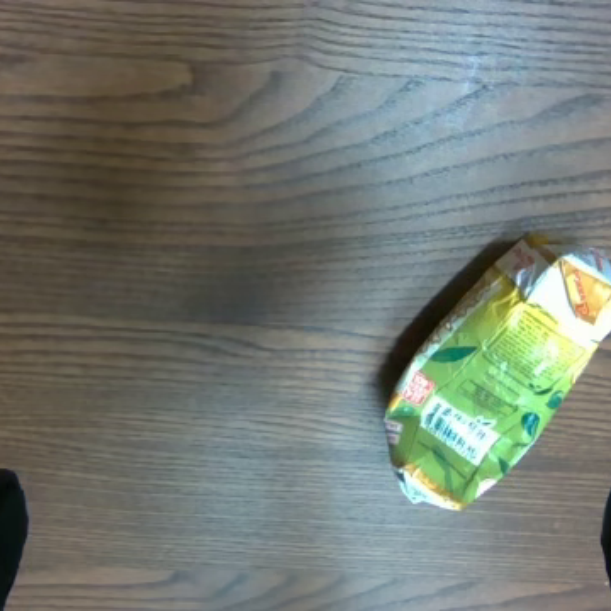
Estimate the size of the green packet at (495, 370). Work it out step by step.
Real size ≈ 14.1 cm
Opposite edges: (404, 492), (587, 248)
Apparent size = √((587 - 404)² + (492 - 248)²) = 305 px
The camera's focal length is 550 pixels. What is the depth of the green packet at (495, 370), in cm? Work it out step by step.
Depth = focal length · real size / apparent size = 550 · 14.1 / 305 = 25.4 cm
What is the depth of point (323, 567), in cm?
33.8
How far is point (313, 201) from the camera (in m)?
0.265
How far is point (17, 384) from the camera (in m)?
0.298
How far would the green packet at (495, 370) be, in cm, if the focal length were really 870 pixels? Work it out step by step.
Depth = focal length · real size / apparent size = 870 · 14.1 / 305 = 40.2 cm
